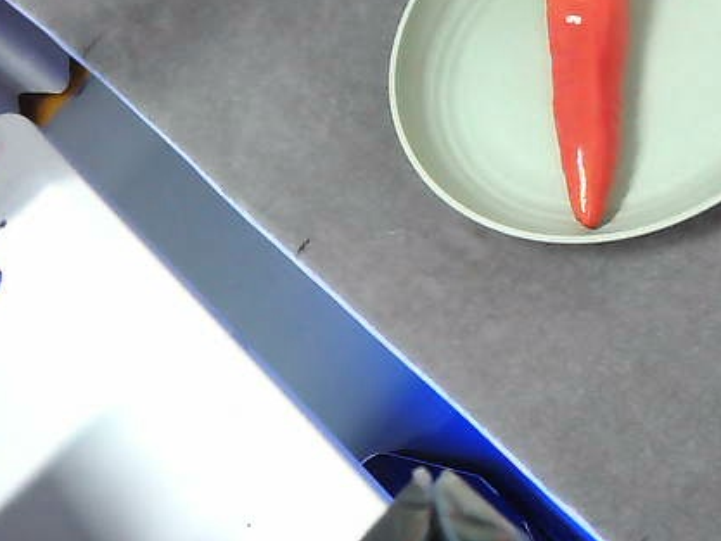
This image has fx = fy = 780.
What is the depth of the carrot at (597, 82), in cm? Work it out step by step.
True span ≈ 3.1 cm
Opposite edges: (552, 82), (623, 82)
Apparent span = 623 − 552 = 71 px
Distance = focal length × true span / apparent span = 780 × 3.1 / 71 = 34.1 cm
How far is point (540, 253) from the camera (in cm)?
35.8
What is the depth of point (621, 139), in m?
0.357
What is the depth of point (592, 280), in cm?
34.6
